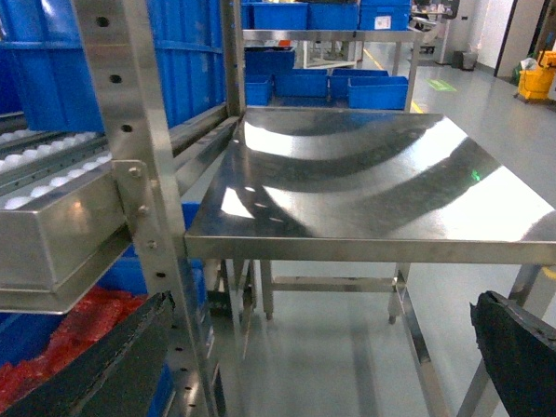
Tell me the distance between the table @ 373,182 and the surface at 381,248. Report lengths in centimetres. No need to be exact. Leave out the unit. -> 18
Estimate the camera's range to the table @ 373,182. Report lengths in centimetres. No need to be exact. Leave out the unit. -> 64
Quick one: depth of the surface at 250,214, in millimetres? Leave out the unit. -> 550
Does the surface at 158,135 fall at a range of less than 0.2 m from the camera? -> Nope
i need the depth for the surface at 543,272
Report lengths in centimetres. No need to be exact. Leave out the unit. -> 51
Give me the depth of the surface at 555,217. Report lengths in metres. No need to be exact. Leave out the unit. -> 0.53
